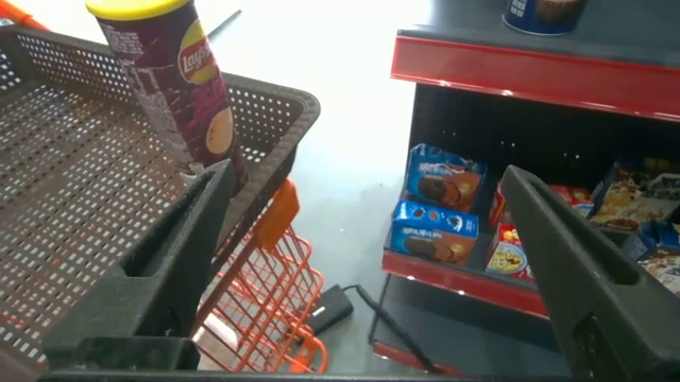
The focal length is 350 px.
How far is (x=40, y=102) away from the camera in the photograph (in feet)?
1.61

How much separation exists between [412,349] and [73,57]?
0.93 metres

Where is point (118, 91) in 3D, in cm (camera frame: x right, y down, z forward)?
(-30.2, -14.2, 47.0)

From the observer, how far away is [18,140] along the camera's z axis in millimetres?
443

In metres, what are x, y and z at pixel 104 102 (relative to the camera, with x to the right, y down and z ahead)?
(-0.333, -0.133, 0.489)

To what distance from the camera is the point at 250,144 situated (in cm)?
43.9

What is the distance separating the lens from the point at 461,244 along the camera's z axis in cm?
25.2

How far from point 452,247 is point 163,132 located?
9.76 inches

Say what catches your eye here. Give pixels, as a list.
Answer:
- maroon can (182, 90)

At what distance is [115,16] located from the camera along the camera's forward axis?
21.5cm

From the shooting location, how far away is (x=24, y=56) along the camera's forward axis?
1.650 feet

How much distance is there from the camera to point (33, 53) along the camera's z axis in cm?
49.5

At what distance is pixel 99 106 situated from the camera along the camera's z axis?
0.48 metres

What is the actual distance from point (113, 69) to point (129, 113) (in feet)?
0.19
